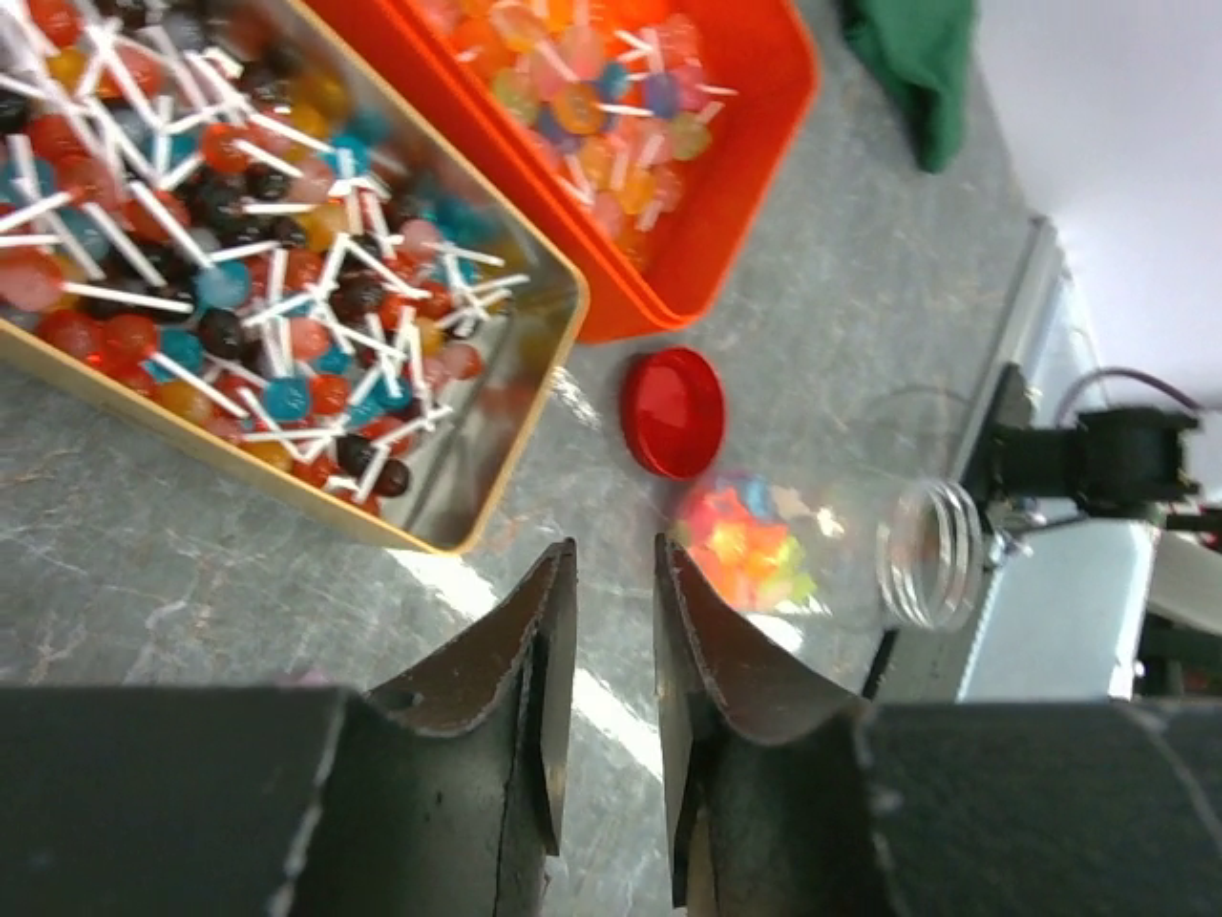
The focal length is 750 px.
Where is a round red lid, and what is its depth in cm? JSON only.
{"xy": [673, 405], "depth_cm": 37.8}
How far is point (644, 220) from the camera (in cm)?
35.7
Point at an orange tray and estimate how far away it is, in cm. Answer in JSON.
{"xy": [760, 56], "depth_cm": 37.5}
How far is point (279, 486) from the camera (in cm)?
22.1
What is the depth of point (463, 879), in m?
0.067
